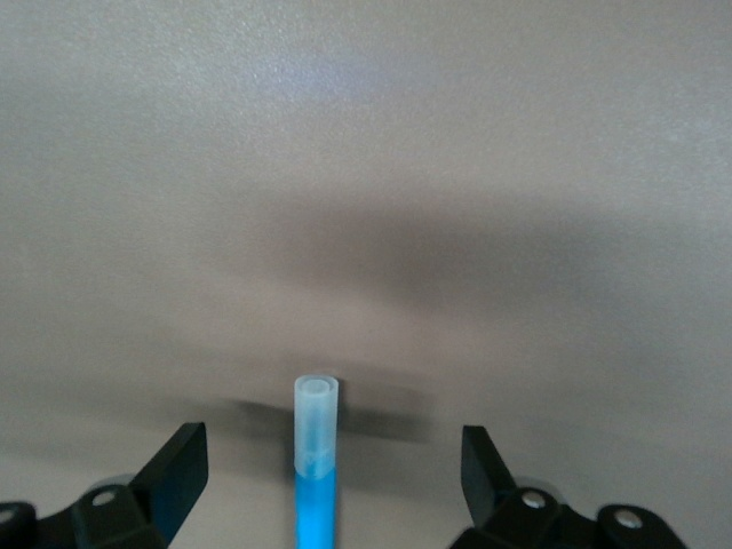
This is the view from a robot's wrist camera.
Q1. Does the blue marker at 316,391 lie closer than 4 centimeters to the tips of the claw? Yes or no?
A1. yes

